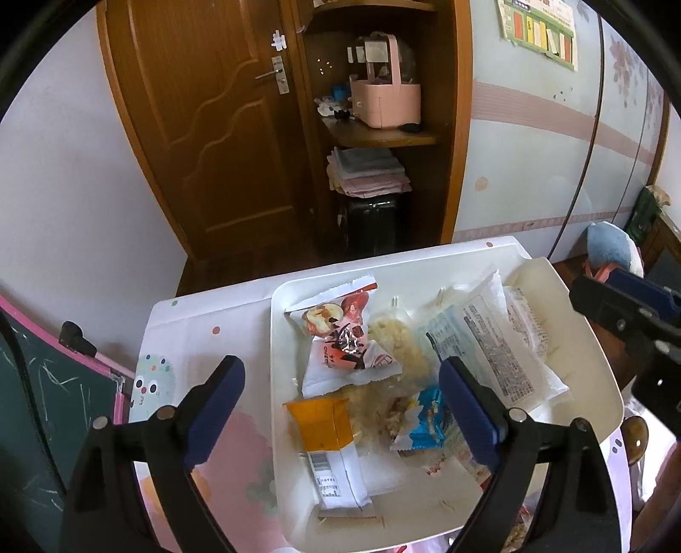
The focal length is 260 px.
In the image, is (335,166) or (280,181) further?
(280,181)

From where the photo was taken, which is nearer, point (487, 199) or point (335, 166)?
point (487, 199)

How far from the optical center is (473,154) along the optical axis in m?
0.624

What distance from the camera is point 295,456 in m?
0.174

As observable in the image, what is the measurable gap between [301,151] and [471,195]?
80.9 centimetres

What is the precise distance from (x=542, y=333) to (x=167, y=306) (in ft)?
1.776

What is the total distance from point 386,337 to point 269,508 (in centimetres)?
22.0

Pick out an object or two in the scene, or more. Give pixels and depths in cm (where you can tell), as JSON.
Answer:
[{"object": "white bin", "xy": [605, 374]}, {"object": "red date packet", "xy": [340, 336], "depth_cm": 21.2}]

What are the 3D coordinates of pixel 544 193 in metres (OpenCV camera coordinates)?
(0.829, -0.381, 0.761)

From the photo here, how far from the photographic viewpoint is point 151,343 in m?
0.329

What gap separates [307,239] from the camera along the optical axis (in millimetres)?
1454

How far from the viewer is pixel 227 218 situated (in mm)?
1323

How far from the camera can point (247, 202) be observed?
1280mm

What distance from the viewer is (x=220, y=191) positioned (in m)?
1.196

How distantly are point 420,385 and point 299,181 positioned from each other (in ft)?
4.066

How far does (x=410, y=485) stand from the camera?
0.187m

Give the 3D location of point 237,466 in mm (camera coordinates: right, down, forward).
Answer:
(-108, 190, 217)
